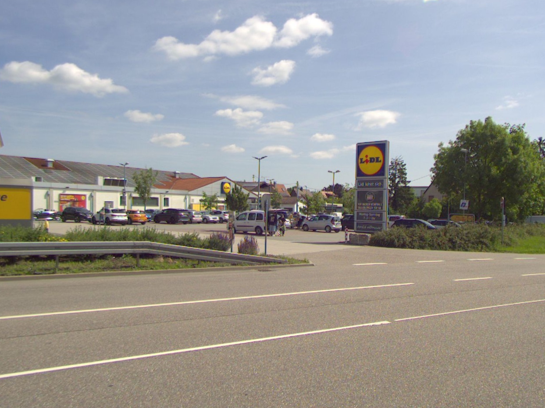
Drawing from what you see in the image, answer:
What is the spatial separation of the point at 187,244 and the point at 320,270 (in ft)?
14.9

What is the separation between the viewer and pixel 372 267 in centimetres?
1305

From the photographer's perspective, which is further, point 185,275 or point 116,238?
point 116,238

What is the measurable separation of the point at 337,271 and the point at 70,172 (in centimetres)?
6314

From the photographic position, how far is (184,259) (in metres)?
13.1

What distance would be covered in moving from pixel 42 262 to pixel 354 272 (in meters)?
8.12

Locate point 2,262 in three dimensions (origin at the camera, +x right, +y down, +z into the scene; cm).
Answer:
(-672, 140, 1083)

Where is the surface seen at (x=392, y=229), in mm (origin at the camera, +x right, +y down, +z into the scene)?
(6681, 1362, 23906)

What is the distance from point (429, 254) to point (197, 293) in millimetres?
12517

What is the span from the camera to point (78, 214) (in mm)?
44435

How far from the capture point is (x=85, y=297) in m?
7.75

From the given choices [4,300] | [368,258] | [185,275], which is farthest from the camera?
[368,258]

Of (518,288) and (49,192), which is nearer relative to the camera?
(518,288)

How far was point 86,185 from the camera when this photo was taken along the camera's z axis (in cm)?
5680

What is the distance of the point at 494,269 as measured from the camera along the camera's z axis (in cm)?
1292

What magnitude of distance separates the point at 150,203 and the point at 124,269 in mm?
55774

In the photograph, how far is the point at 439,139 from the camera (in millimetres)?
31886

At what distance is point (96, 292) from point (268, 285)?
3.52m

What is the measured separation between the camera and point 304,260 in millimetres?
14161

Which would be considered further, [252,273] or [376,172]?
[376,172]

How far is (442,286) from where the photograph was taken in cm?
973

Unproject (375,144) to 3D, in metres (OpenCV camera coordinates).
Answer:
(6.16, -3.44, 25.99)

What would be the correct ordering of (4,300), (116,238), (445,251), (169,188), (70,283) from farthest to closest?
(169,188), (445,251), (116,238), (70,283), (4,300)
